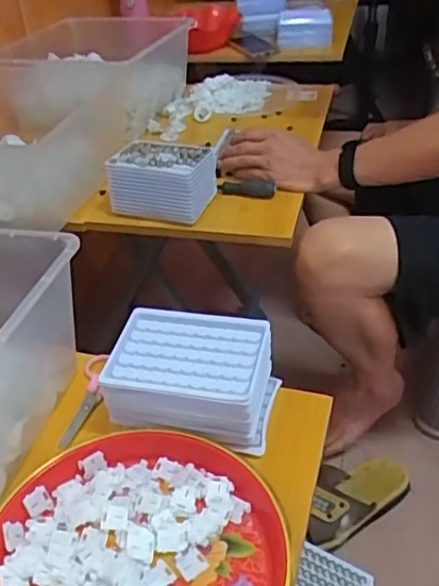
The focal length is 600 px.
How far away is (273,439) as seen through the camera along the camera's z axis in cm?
56.0

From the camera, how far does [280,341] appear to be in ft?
4.089

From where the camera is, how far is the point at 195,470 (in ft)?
1.585

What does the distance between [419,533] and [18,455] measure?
70.8cm

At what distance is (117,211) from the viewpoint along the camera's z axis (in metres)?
0.825

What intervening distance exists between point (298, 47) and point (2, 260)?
0.946m

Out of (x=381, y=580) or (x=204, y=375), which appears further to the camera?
(x=381, y=580)

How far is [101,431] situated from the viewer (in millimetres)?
544

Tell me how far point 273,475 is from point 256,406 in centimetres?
7.0

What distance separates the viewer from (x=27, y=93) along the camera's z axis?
993 millimetres

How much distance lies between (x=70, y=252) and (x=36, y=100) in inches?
22.97

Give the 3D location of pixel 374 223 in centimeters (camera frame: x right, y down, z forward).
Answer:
(20.0, -8.9, 78.5)

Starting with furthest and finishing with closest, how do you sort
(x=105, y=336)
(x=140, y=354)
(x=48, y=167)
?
(x=105, y=336), (x=48, y=167), (x=140, y=354)

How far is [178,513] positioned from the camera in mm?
456

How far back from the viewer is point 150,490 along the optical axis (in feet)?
1.556

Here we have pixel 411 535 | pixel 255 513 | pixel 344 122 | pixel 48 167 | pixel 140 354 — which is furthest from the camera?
pixel 344 122

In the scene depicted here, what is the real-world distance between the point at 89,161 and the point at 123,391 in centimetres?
51.6

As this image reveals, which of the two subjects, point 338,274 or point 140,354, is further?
point 338,274

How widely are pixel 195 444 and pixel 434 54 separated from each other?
1556 millimetres

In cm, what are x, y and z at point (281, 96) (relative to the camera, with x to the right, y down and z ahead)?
(11.2, -35.8, 110.9)

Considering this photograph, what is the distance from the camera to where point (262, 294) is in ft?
4.340

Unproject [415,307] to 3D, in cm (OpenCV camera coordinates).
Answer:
(27.2, 2.1, 84.7)

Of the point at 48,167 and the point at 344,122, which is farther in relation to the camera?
the point at 344,122
